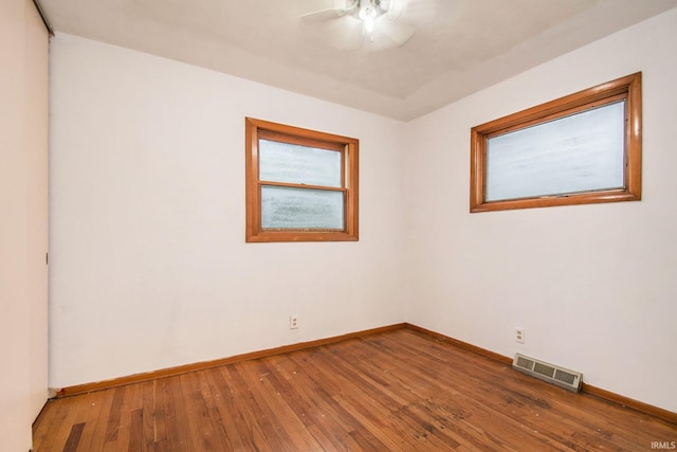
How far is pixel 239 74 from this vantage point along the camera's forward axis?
266 cm

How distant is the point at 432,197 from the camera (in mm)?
3455

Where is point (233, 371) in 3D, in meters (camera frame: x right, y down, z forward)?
(-0.89, 1.23, 2.48)

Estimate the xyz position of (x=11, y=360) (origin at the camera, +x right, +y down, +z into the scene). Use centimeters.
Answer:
(-154, 63, 138)

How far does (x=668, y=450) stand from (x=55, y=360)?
3.76 metres

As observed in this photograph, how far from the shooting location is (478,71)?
101 inches

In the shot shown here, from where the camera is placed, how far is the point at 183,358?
95.7 inches

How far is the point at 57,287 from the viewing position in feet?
6.72

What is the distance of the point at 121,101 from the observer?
7.38 ft

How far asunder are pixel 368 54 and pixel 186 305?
2.53 metres

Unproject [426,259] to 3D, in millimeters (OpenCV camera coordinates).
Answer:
(1058, 406, 3506)

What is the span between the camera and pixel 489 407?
77.2 inches

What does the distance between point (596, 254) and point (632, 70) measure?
1288mm

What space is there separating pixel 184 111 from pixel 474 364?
3368mm

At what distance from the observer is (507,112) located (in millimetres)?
2732

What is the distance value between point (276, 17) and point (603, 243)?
2782 mm

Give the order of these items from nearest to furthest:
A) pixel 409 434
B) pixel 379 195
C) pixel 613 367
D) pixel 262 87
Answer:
1. pixel 409 434
2. pixel 613 367
3. pixel 262 87
4. pixel 379 195

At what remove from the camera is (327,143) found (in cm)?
330

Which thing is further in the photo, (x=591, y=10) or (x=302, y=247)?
(x=302, y=247)

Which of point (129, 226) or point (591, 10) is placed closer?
point (591, 10)

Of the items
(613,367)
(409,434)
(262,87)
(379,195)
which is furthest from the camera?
(379,195)

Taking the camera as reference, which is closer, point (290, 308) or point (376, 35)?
point (376, 35)

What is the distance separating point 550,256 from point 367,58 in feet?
7.23
